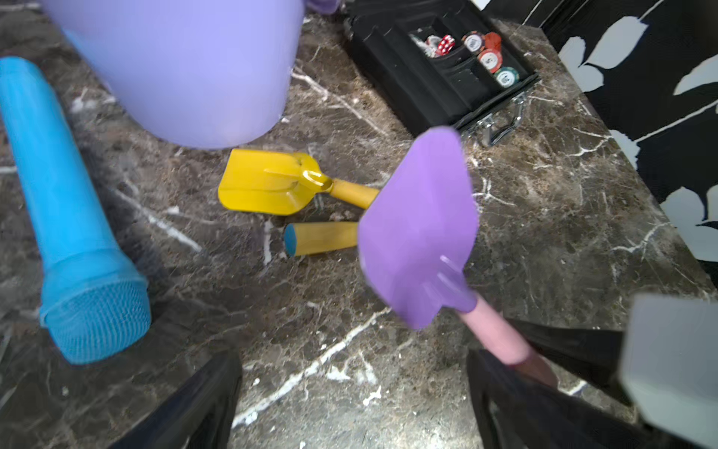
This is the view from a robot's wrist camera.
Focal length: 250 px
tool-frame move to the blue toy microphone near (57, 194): Left 19.5 centimeters; up 2.6 centimeters; forward 9.3 centimeters.
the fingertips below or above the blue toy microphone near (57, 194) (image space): Below.
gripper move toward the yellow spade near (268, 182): Left 7.6 centimeters; up 1.2 centimeters; forward 15.5 centimeters.
